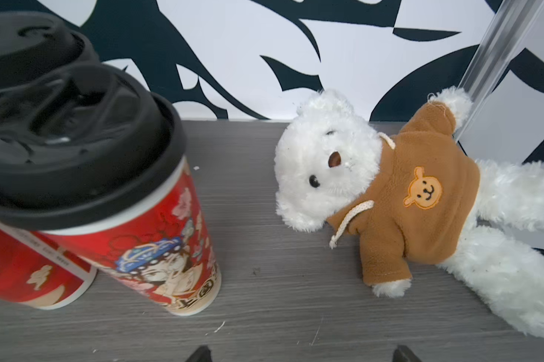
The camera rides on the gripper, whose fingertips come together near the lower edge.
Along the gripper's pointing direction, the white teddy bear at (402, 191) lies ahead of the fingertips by 0.163 meters.
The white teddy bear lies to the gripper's right.
